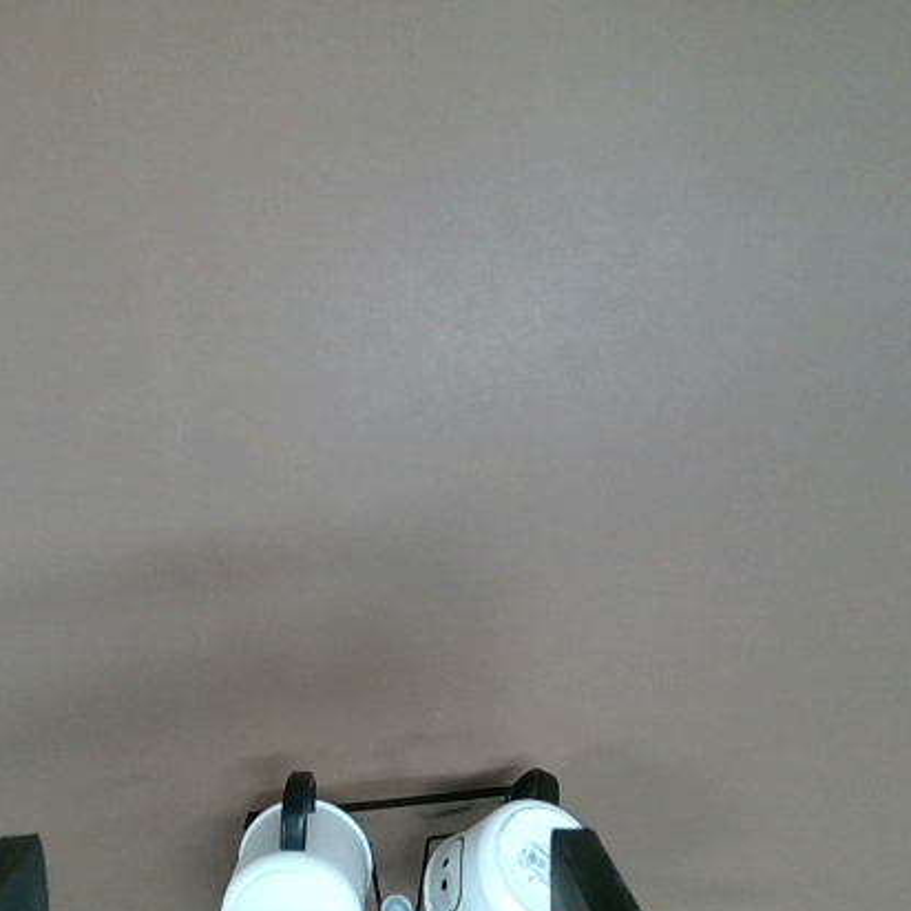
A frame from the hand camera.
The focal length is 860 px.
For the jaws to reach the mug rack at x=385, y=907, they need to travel 3.2 centimetres right, 21.4 centimetres down and 34.4 centimetres forward.
